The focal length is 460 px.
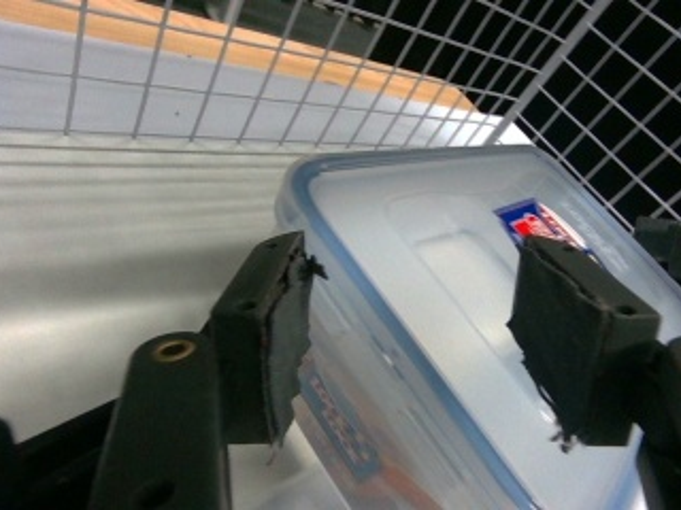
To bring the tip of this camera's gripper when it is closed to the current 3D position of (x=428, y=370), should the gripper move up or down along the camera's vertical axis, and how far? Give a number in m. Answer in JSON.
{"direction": "down", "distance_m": 0.025}

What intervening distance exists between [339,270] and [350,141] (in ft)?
0.71

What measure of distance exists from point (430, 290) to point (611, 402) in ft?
0.19

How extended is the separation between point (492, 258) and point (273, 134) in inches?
6.65

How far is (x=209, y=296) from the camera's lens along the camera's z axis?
0.18m

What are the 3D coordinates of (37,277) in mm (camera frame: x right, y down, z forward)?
(-95, 7, 151)

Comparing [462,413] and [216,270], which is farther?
[216,270]

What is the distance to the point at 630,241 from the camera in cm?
21.2

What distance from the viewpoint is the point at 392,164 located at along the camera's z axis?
0.525 ft

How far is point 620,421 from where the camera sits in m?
0.07

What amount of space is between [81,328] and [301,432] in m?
0.08

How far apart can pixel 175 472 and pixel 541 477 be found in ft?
0.29

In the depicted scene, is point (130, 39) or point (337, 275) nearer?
point (337, 275)

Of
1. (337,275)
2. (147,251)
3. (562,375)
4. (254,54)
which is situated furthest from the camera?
(254,54)

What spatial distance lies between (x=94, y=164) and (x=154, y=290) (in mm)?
64

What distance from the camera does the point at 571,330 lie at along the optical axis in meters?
0.08

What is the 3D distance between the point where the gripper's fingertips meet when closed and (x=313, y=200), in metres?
0.03

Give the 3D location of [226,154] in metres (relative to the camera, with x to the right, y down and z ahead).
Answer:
(-0.056, -0.051, 0.235)

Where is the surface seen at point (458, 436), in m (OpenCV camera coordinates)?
(0.026, 0.040, 0.101)

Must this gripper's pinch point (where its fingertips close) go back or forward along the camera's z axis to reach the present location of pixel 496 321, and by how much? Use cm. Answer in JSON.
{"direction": "forward", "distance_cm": 2.1}

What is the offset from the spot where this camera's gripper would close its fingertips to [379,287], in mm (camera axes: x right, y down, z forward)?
(-7, 6, 7)

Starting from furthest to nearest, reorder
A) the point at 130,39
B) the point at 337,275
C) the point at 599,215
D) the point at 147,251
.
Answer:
the point at 130,39 > the point at 599,215 > the point at 147,251 > the point at 337,275

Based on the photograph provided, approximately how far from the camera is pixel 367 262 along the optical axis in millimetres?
120

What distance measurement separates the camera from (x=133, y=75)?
10.05 inches

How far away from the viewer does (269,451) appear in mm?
151

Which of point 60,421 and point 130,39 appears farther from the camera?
point 130,39

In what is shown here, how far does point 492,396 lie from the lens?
11.0 cm
